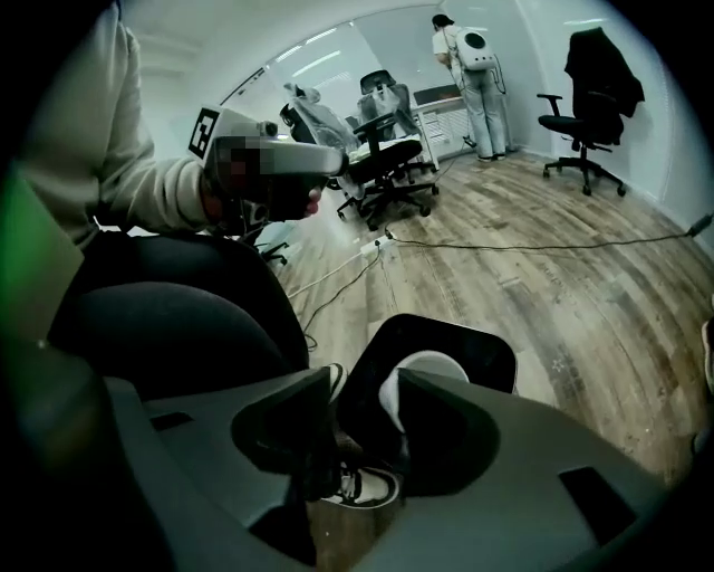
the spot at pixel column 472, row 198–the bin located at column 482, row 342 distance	1.17 metres
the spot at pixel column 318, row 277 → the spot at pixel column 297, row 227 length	1.71 metres
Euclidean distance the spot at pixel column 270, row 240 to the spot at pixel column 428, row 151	2.36 metres
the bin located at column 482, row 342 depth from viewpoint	0.22 metres
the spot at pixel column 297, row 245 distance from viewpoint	1.83 metres
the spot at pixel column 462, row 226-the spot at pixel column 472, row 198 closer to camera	the spot at pixel column 462, row 226
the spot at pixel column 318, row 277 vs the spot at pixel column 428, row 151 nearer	the spot at pixel column 318, row 277
